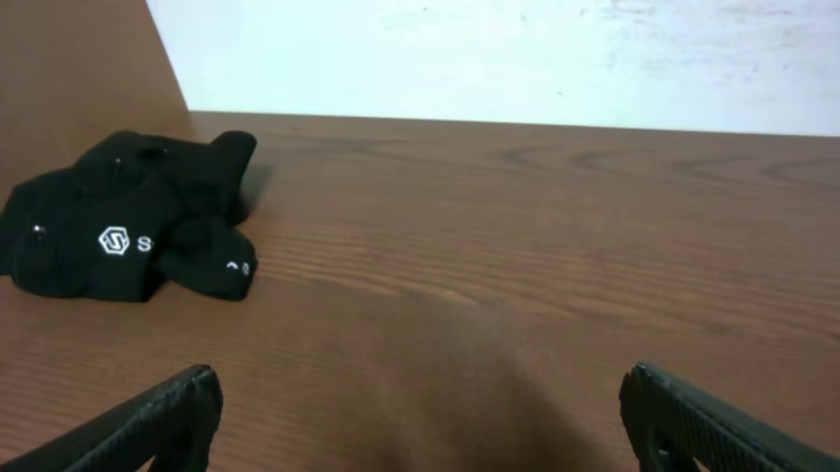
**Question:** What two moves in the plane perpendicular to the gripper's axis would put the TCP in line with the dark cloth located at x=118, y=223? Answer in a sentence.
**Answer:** It's 247 mm to the left and 69 mm down in the gripper's frame.

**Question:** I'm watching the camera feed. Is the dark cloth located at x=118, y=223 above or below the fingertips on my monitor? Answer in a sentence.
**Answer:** In the image, the dark cloth located at x=118, y=223 is above the fingertips.

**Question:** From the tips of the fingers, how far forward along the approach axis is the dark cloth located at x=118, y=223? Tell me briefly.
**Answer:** Something like 241 mm.

